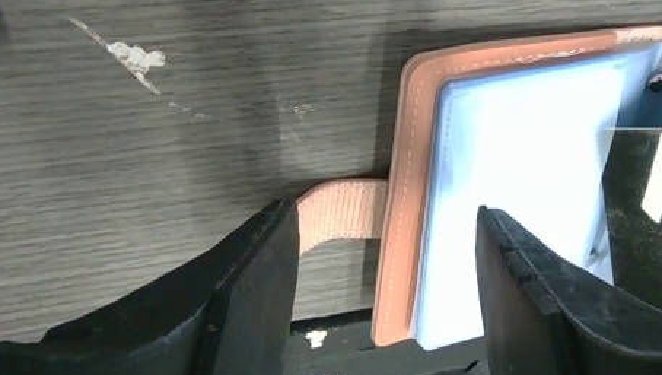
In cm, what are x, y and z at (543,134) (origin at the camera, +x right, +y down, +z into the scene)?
(5.6, -1.4, 16.0)

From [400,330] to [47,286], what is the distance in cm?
9.9

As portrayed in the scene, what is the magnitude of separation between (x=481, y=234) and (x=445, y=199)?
1.26 inches

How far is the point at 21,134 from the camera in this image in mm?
142

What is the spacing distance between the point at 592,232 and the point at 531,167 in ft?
0.130

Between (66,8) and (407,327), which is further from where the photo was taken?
(407,327)

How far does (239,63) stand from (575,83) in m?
0.083

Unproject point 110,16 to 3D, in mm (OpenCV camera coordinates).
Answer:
(-43, -34, 127)

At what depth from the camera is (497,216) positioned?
0.130 meters

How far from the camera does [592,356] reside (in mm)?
61

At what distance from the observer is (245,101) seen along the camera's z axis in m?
0.147

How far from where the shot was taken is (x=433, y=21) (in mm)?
141

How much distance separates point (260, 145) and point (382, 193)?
38mm

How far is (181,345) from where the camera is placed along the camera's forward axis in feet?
0.238

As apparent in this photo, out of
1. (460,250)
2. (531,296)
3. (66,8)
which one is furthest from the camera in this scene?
(460,250)

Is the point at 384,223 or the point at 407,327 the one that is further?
the point at 407,327

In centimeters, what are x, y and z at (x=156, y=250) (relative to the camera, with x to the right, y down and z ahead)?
(-4.5, 1.6, 17.3)

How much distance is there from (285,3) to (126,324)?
0.252 feet

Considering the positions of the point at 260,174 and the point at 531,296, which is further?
the point at 260,174

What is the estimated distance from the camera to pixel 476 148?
15.7 centimetres

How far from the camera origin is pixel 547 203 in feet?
0.575

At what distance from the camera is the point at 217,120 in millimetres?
149

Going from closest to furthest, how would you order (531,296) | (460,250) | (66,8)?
(531,296)
(66,8)
(460,250)
